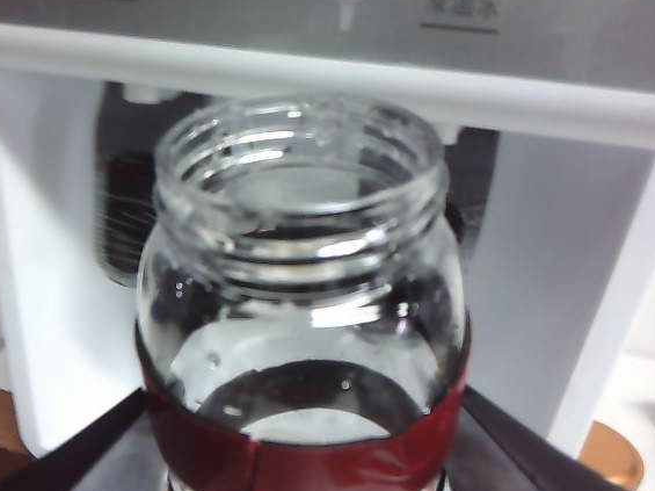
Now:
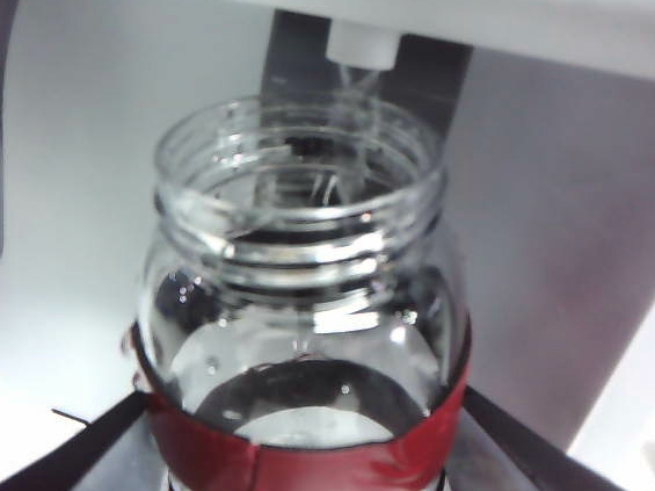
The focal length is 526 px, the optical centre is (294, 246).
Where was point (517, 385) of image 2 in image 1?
[546, 319]
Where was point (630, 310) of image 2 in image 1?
[609, 260]
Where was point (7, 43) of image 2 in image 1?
hidden
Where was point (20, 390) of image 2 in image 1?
hidden
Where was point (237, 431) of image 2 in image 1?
moved
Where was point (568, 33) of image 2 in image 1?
[556, 113]
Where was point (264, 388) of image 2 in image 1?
moved
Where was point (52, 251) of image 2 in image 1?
hidden
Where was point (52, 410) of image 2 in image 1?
hidden
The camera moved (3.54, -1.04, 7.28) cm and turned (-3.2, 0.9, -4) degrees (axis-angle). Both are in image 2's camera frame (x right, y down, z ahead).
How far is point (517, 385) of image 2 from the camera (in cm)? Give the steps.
Same point in image 1: (546, 319)
Lens distortion: small
Corrected for the turn = (546, 319) rotated by (3.2, -0.9, 4) degrees = (530, 306)
Disparity in y = 306 - 385 = -79 px
Pixels from centre = 306 - 246 = 60 px
Depth = (focal length * move down - pixels from centre * move ahead) / disparity = (526 * (-1.04) - 60 * 7.28) / (-79) = (-547.04 - 436.8) / (-79) = -983.84 / (-79) = 12.5 cm
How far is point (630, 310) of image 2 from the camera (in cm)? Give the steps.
Same point in image 1: (609, 260)
Lens distortion: small
Corrected for the turn = (609, 260) rotated by (3.2, -0.9, 4) degrees = (597, 252)
Disparity in y = 252 - 310 = -58 px
Pixels from centre = 252 - 246 = 6 px
Depth = (focal length * move down - pixels from centre * move ahead) / disparity = (526 * (-1.04) - 6 * 7.28) / (-58) = (-547.04 - 43.68) / (-58) = -590.72 / (-58) = 10.2 cm
